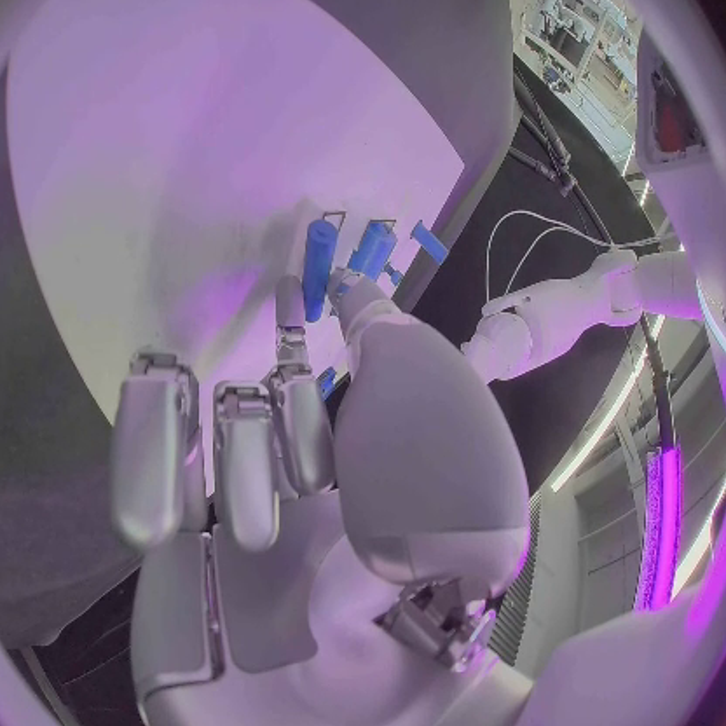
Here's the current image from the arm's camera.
Question: Find which of point x=219, y=295 and point x=213, y=191 lies farther from the camera.
Answer: point x=219, y=295

Question: Say the depth of point x=512, y=163. [meters] Number only.
Answer: 0.515

Question: Distance from point x=290, y=117 to point x=271, y=163? [meters] Number only.
Answer: 0.016

Question: What's the depth to point x=271, y=163? [meters] Number only.
Answer: 0.074

Question: Find the distance between point x=480, y=226 and the camera. [meters] Number only.
Answer: 0.615

